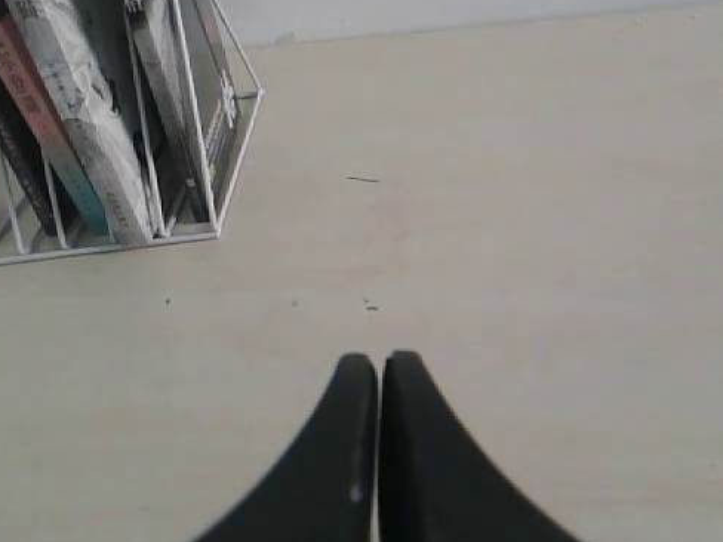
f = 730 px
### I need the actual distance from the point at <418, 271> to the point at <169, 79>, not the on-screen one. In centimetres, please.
Approximately 18.1 cm

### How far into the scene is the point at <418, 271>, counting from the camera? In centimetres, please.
Approximately 40.9 cm

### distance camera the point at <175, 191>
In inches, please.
Approximately 19.1 in

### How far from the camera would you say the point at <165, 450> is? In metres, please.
Approximately 0.346 m

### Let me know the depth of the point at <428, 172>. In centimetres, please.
Approximately 48.1 cm

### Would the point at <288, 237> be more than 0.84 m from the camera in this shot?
No

